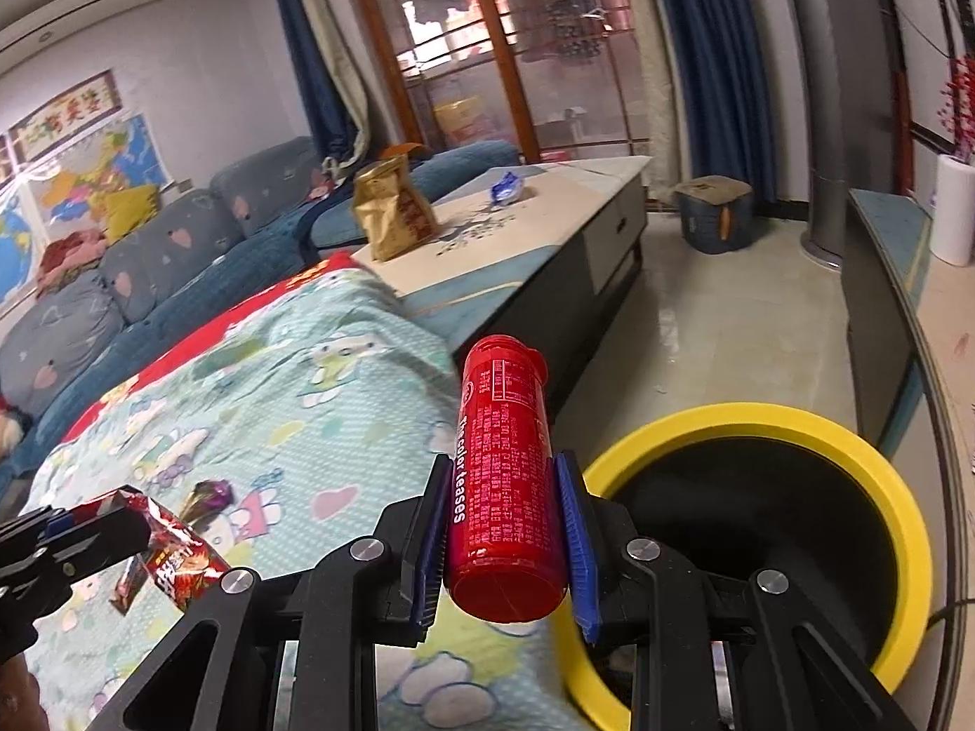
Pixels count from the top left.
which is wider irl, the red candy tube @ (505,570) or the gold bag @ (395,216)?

the gold bag

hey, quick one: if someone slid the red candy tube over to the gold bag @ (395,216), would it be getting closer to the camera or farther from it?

farther

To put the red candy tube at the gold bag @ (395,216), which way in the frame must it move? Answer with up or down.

up

